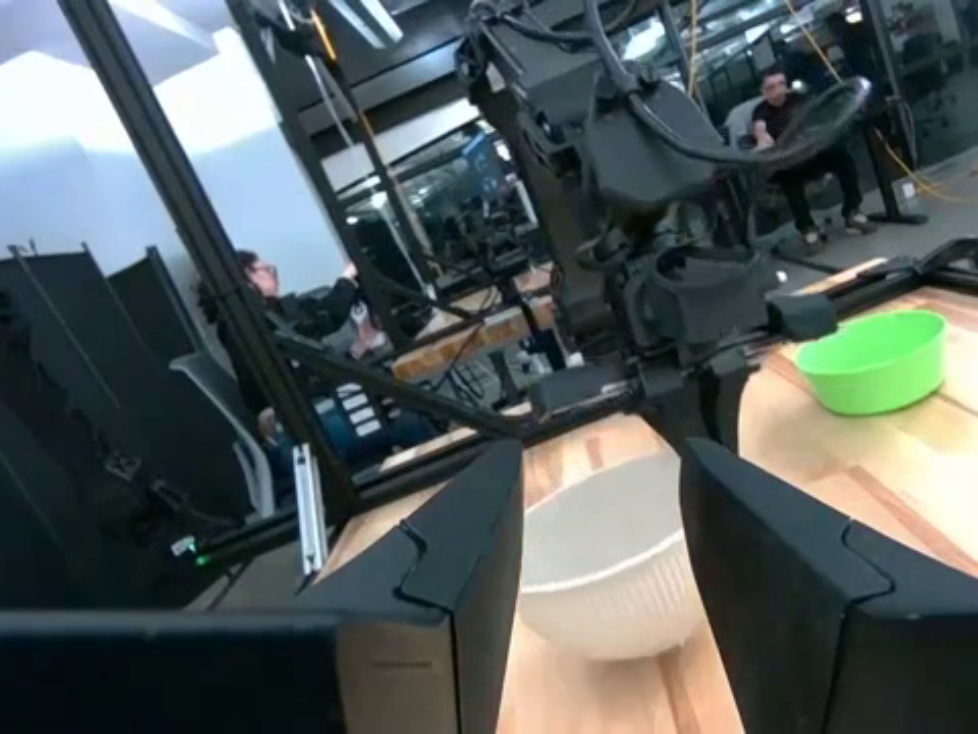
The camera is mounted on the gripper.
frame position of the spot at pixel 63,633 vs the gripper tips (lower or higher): Lower.
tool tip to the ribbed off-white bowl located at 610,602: 197 mm.
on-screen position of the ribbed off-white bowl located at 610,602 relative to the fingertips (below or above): Below.
